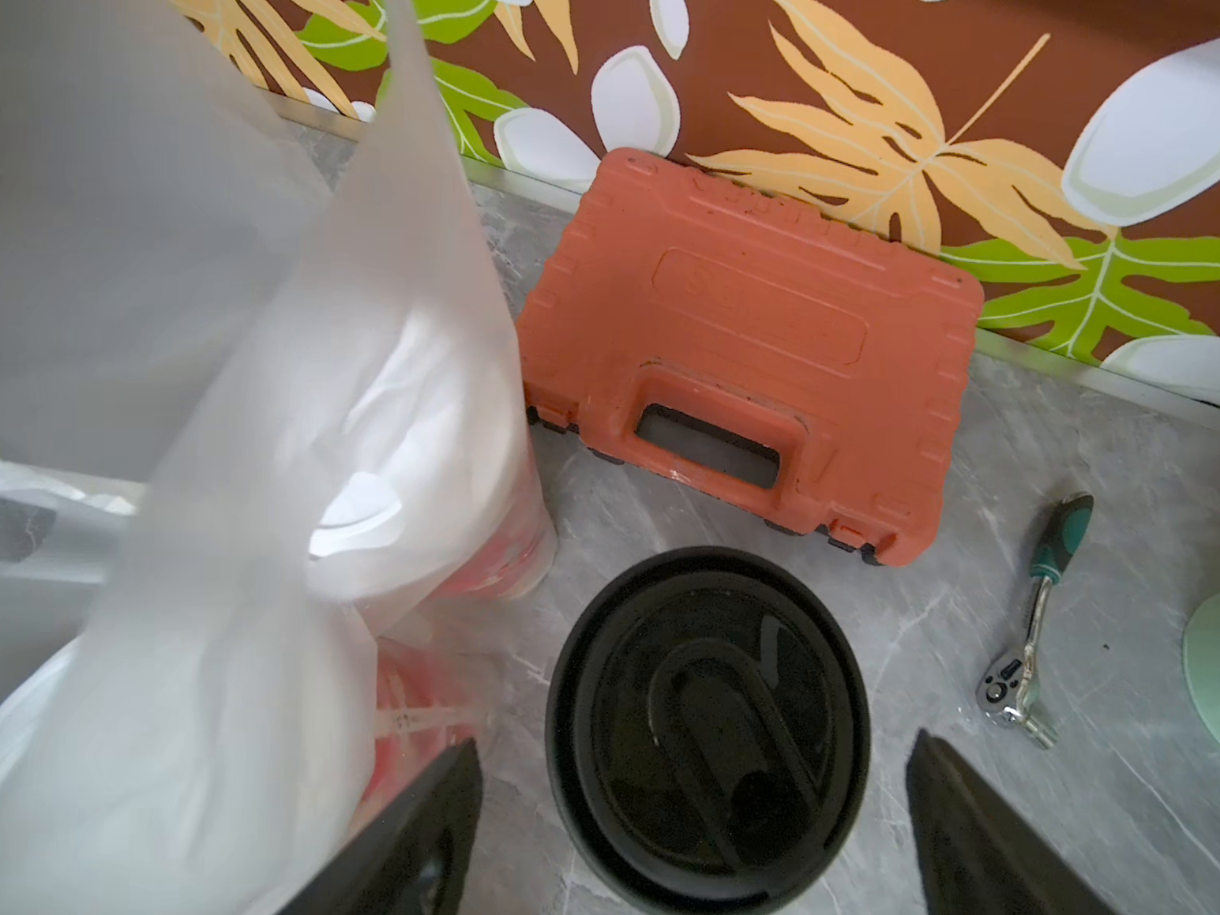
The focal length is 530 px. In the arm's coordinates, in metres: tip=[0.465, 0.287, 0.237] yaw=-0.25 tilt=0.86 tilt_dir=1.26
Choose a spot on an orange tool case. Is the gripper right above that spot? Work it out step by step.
Orange tool case: at (745, 353)
Spot straight below the gripper: (674, 757)
Offset right in the picture ≈ 0.046 m
Offset up in the picture ≈ 0.190 m
Picture right, in the arm's axes = (cos(yaw), sin(yaw)) = (cos(-0.25), sin(-0.25)) = (0.969, -0.247)
Picture up, in the arm's axes = (-sin(yaw), cos(yaw)) = (0.247, 0.969)
Move = offset right × picture right + offset up × picture up = 0.046 × (0.969, -0.247) + 0.190 × (0.247, 0.969) = (0.092, 0.173) m
Target = tip + move = (0.465, 0.287) + (0.092, 0.173) = (0.557, 0.460) m
Distance to move = √(0.092² + 0.173²) = 0.196 m
Lined up (within 0.02 m)? 0.196 ≥ 0.02, so no
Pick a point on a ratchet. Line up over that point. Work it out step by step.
Ratchet: at (1036, 622)
Spot straight below the gripper: (674, 757)
Offset right in the picture ≈ 0.222 m
Offset up in the picture ≈ 0.055 m
Picture right, in the arm's axes = (cos(yaw), sin(yaw)) = (cos(-0.25), sin(-0.25)) = (0.969, -0.247)
Picture up, in the arm's axes = (-sin(yaw), cos(yaw)) = (0.247, 0.969)
Move = offset right × picture right + offset up × picture up = 0.222 × (0.969, -0.247) + 0.055 × (0.247, 0.969) = (0.229, -0.002) m
Target = tip + move = (0.465, 0.287) + (0.229, -0.002) = (0.694, 0.285) m
Distance to move = √(0.229² + (-0.002)²) = 0.229 m
Lined up before the move (within 0.02 m)? 0.229 ≥ 0.02, so no
